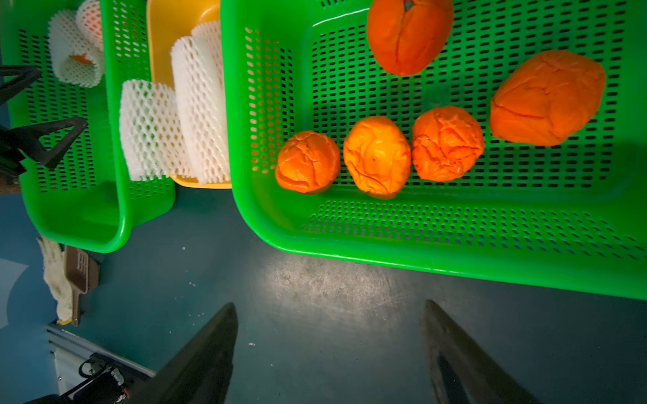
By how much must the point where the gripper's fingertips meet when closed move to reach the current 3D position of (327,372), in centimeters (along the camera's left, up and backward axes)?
(-0.4, -19.0, -22.7)

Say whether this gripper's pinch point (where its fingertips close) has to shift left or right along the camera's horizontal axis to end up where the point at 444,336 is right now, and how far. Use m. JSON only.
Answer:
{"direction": "right", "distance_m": 0.042}

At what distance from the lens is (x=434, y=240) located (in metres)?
0.175

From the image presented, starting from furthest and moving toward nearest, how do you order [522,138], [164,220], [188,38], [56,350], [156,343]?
[56,350] > [156,343] > [164,220] > [188,38] > [522,138]

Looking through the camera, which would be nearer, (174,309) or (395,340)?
(395,340)

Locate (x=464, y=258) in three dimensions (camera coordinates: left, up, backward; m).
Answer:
(-0.099, -0.044, -0.159)

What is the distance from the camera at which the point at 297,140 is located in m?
0.235

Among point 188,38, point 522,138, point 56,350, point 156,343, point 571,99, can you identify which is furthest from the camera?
point 56,350

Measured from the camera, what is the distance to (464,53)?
0.728 feet

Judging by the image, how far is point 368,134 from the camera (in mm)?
207

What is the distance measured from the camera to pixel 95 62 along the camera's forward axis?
1.110 feet

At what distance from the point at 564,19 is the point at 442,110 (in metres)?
0.130

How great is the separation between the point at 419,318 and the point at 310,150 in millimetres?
225

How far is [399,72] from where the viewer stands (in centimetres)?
21.3

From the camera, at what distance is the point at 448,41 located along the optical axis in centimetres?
22.6

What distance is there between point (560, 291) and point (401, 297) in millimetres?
149

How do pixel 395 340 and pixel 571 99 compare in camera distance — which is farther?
pixel 395 340

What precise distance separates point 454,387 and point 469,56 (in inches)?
9.96

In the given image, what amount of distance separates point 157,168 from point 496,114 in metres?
0.334

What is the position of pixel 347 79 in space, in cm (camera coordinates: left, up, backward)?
(-2.8, 12.0, -26.3)

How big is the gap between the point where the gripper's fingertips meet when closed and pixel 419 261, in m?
0.100

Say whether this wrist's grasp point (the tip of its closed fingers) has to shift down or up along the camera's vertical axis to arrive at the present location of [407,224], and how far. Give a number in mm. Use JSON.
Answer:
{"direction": "up", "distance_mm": 22}

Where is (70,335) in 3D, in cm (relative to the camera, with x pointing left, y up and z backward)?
(65.1, -34.7, -58.4)

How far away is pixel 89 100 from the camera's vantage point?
1.380 ft

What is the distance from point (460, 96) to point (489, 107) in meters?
0.027

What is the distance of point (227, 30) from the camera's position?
203 mm

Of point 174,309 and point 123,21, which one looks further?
point 174,309
